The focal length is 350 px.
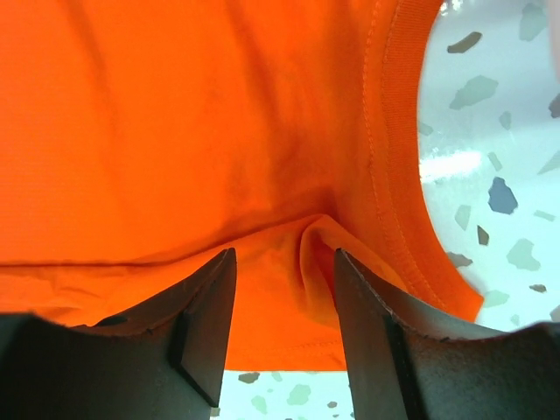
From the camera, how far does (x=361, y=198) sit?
7.27 inches

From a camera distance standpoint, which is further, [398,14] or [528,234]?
[528,234]

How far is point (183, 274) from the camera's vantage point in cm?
22.1

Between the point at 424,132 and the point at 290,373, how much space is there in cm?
19.0

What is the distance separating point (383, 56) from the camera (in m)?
0.157

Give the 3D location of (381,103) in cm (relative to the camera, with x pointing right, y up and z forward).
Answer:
(4.6, 5.4, 16.5)

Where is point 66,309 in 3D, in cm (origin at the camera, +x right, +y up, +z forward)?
(-16.7, -7.1, 25.7)

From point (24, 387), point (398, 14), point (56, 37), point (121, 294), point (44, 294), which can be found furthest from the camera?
point (44, 294)

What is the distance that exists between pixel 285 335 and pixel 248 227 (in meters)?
0.075

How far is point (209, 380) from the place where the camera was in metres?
0.099

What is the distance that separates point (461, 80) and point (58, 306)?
30.3cm

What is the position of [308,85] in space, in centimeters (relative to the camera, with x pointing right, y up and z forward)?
(1.0, 6.3, 16.6)

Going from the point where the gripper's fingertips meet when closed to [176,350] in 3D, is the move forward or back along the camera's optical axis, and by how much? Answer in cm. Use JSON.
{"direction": "back", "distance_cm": 8.0}

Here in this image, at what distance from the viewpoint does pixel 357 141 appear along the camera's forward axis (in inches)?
6.79

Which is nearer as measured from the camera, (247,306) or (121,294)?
(247,306)

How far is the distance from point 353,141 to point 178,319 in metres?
0.128

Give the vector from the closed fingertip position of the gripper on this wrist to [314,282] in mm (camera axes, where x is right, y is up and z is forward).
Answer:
(17, -19, 42)

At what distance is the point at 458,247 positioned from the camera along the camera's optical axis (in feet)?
0.626

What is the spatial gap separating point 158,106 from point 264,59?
0.063 meters

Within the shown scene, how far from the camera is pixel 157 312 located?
0.078 meters

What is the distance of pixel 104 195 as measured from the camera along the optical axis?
0.215m

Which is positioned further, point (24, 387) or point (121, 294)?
point (121, 294)

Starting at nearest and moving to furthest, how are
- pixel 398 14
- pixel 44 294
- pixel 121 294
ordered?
pixel 398 14 < pixel 121 294 < pixel 44 294

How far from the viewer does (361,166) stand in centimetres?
17.8

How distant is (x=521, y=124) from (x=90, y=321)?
11.78 inches

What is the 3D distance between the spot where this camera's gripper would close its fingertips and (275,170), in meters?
0.057

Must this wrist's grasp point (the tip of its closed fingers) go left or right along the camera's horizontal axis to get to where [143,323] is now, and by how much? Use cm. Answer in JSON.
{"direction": "left", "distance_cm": 2.8}
